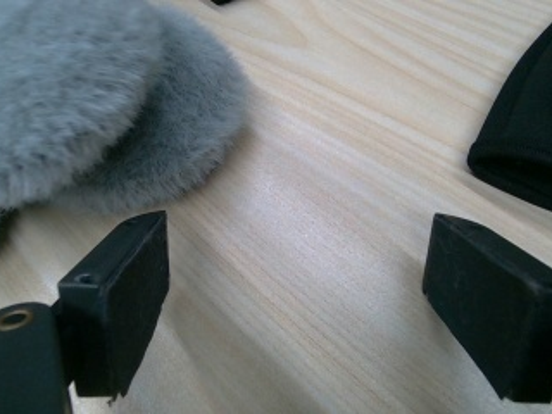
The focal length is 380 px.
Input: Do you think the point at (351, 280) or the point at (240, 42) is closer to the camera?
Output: point at (351, 280)
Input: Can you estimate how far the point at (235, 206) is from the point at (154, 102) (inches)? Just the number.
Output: 1.6
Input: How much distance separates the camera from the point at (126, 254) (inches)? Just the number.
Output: 2.7
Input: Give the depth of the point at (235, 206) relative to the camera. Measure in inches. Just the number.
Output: 4.8
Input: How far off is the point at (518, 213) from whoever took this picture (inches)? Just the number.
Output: 4.6
